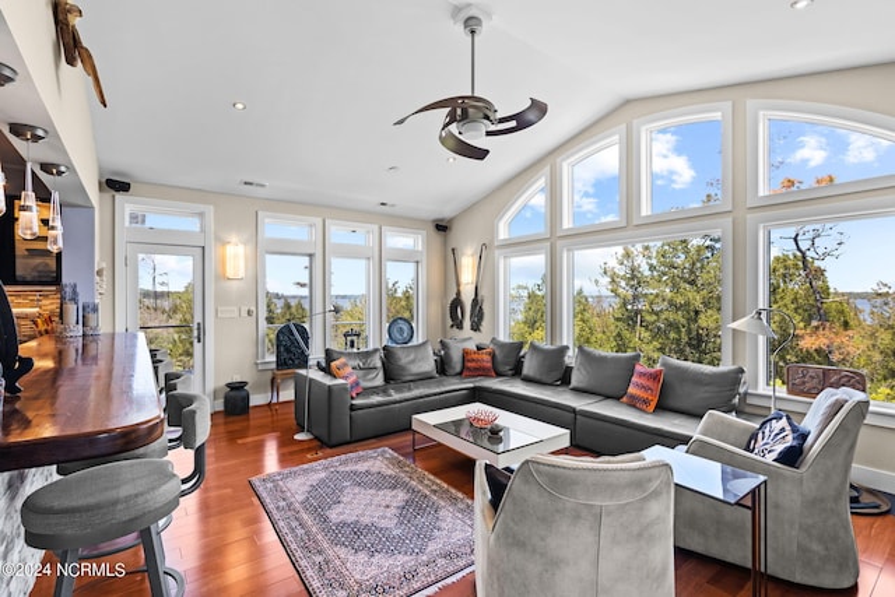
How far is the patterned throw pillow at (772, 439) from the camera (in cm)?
227.8
